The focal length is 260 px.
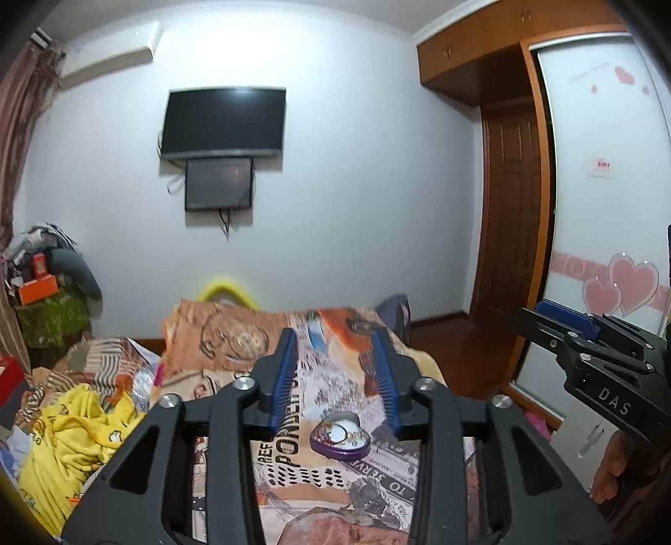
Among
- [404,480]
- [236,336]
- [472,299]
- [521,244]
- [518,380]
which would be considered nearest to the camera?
[404,480]

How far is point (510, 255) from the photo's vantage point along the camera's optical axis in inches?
67.89

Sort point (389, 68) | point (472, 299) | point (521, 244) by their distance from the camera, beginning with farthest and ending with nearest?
point (472, 299) → point (521, 244) → point (389, 68)

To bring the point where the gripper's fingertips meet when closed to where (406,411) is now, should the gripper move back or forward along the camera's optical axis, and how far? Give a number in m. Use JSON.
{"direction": "back", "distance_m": 0.059}

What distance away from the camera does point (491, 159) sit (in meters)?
1.791

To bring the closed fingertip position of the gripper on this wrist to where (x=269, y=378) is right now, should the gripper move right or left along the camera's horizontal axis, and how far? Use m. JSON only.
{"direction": "left", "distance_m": 0.023}

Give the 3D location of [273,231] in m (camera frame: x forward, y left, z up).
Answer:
(1.502, 0.377, 0.234)

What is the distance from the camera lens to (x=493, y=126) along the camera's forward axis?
5.516 ft

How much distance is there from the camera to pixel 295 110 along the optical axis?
136.1cm

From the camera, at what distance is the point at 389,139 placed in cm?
161.9

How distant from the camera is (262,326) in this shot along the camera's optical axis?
2.735 feet

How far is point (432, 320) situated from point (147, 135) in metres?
2.582

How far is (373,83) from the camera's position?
1474 mm

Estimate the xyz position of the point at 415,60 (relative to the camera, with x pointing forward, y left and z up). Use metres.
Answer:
(1.520, -0.652, 1.729)

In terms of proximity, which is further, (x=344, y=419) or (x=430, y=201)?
(x=430, y=201)

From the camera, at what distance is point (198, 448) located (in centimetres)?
30.9

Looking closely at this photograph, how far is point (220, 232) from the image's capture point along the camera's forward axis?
1.389 meters

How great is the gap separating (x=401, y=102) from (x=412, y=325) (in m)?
1.786

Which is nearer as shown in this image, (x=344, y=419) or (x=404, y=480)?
(x=404, y=480)

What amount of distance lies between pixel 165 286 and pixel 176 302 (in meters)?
0.117

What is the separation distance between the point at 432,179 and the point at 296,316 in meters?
1.497

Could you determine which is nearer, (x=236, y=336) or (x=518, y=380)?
(x=236, y=336)

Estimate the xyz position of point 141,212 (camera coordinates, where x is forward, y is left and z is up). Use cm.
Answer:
(117.5, 114.8, 34.2)

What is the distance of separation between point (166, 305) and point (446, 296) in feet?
7.224

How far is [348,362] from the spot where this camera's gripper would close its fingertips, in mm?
627

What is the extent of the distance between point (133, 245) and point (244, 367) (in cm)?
120.6

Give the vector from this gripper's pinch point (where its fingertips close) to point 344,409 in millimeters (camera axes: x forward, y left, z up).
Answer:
(345, -16, -251)
